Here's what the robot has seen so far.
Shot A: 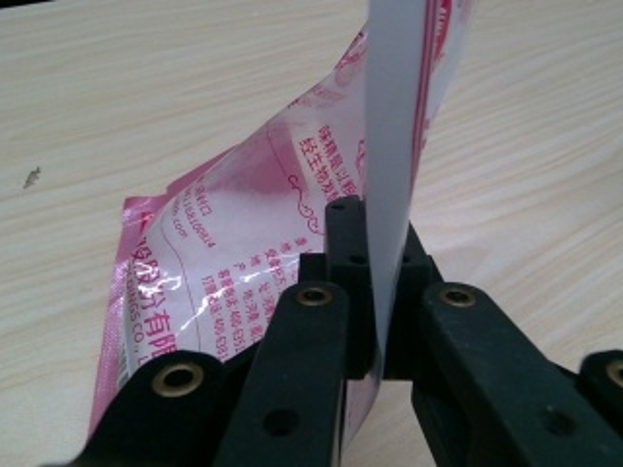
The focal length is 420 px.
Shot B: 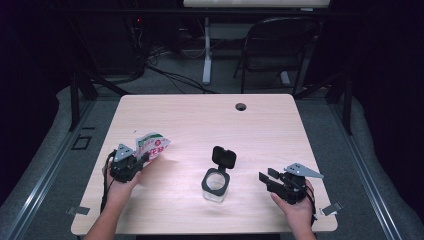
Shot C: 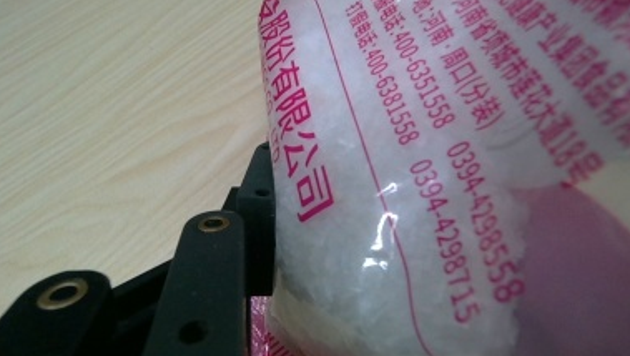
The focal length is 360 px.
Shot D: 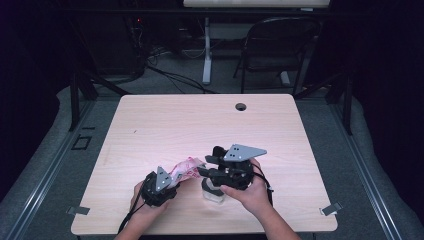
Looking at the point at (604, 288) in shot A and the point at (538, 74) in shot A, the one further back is the point at (538, 74) in shot A.
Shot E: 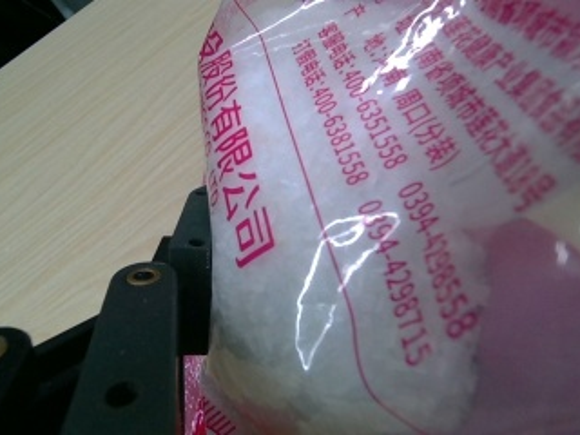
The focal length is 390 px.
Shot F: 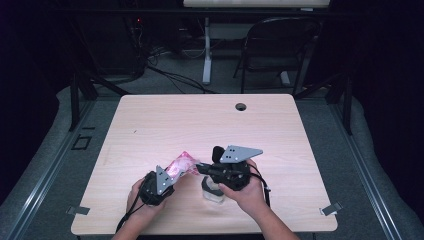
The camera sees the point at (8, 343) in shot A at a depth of 17.5 cm.
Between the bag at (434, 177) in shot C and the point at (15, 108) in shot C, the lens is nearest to the bag at (434, 177) in shot C.
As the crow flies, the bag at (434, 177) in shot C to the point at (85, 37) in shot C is 27.6 cm.
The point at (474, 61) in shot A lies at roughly 30.5 cm from the camera.
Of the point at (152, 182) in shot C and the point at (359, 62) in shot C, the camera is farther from the point at (152, 182) in shot C.
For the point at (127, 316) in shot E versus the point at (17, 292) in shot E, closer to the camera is the point at (127, 316) in shot E.
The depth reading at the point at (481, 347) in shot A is 6.1 cm.
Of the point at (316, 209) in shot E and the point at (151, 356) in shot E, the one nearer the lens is the point at (151, 356) in shot E.
